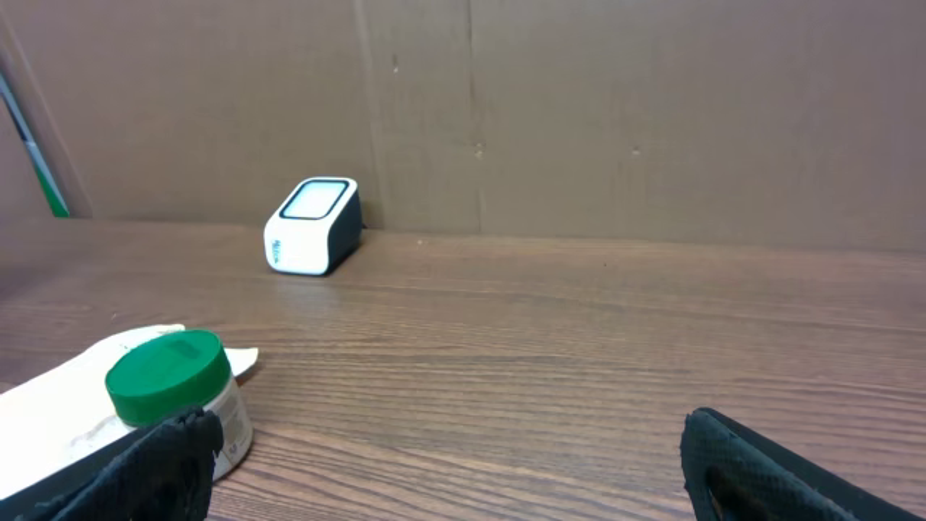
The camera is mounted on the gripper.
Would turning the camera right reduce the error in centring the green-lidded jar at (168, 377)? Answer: no
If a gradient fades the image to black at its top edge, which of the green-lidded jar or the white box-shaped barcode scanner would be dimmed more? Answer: the white box-shaped barcode scanner
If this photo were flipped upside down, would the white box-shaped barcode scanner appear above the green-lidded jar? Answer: no
